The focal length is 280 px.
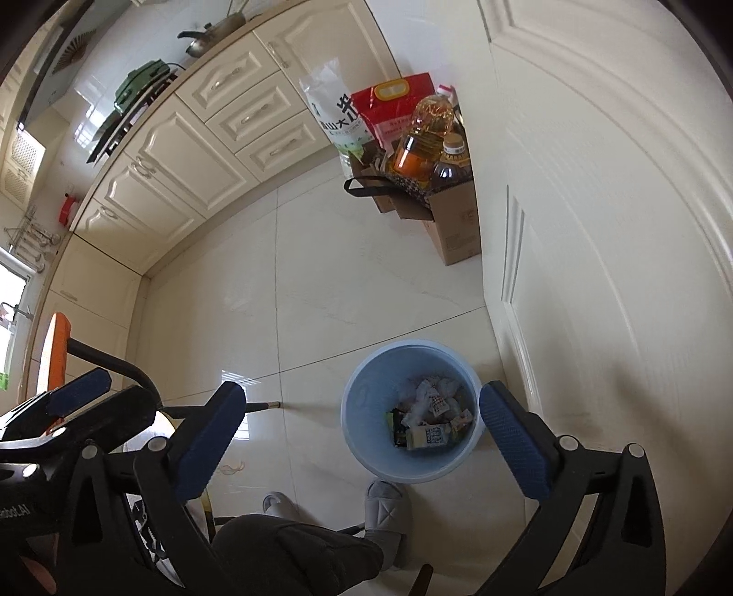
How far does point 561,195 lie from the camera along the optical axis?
0.133 m

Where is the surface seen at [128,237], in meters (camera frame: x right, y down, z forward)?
(-1.517, -0.420, 1.354)

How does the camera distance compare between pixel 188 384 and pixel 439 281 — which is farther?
pixel 188 384

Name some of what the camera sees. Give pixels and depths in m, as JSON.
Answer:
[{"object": "small carton", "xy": [428, 435], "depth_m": 0.607}]

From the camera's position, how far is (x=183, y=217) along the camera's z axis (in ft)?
4.535

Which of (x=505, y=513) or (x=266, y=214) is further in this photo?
(x=266, y=214)

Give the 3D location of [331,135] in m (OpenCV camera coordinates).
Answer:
(-0.105, -0.621, 0.920)

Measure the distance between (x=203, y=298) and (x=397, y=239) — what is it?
100.1 centimetres

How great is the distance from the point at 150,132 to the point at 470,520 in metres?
1.863

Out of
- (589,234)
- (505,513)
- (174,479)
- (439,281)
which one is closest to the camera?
(174,479)

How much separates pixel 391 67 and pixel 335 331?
1.088 m

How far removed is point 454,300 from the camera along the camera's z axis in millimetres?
790

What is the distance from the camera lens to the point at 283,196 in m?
1.322

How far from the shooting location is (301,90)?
0.923m

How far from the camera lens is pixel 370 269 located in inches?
37.22

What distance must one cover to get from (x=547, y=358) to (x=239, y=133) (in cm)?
137.4

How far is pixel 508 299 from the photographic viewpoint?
0.439m

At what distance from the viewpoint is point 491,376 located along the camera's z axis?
2.168 feet
